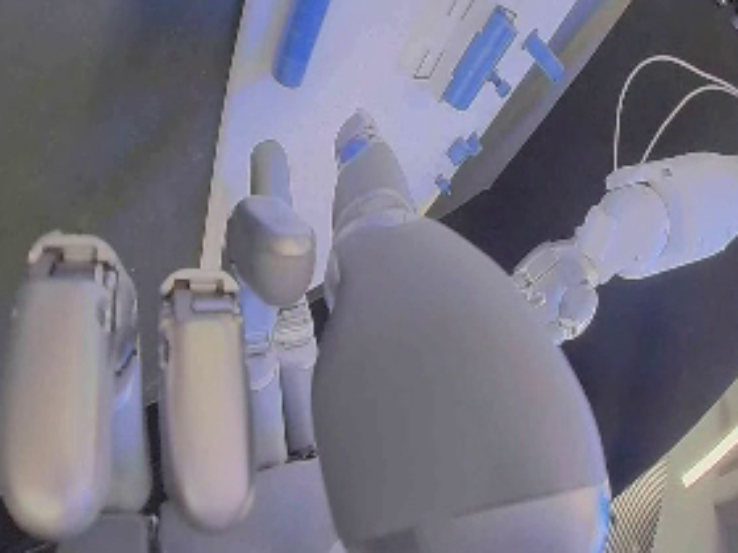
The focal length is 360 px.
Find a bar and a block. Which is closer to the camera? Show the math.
Bar: at (312, 9), depth: about 11.9 cm
Block: at (481, 53), depth: about 20.8 cm
Comparison: 11.9 < 20.8
Closer to the camera: bar
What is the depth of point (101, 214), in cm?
13.9
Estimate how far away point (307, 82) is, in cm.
16.7
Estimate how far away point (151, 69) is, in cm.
11.2
